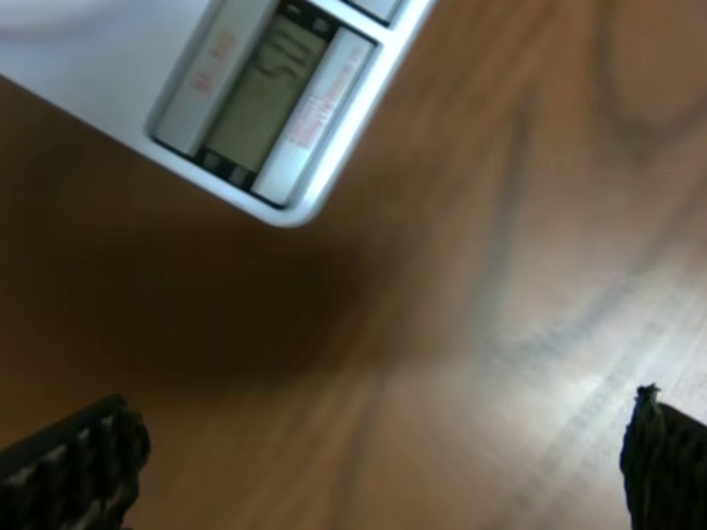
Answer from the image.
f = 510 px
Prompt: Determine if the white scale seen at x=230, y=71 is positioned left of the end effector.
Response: yes

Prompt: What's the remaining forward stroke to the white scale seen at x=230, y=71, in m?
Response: About 0.112 m along the axis.

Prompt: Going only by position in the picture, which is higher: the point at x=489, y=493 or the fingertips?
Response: The fingertips are higher in the picture.

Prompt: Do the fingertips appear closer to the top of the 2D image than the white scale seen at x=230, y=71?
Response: No.

